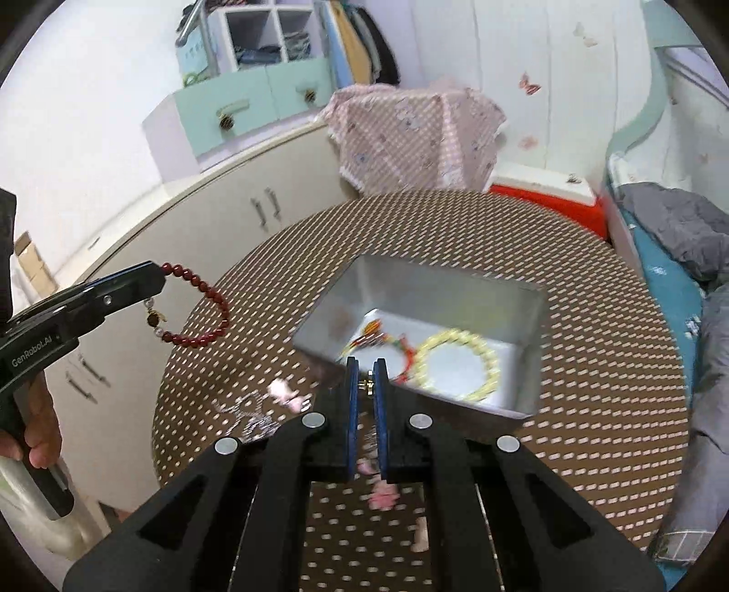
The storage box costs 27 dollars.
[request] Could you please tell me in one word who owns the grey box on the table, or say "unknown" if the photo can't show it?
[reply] Unknown
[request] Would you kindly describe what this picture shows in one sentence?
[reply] A dark red beaded bracelet hangs near a black robotic arm beside a table with a brown dotted cover, where an open grey box holds more colourful bracelets.
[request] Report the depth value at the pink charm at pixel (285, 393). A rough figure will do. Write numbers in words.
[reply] twenty-one centimetres
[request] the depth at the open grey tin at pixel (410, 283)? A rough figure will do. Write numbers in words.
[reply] twenty-one centimetres
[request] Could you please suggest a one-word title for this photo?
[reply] Bracelets
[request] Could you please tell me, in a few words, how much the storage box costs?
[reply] 27 dollars
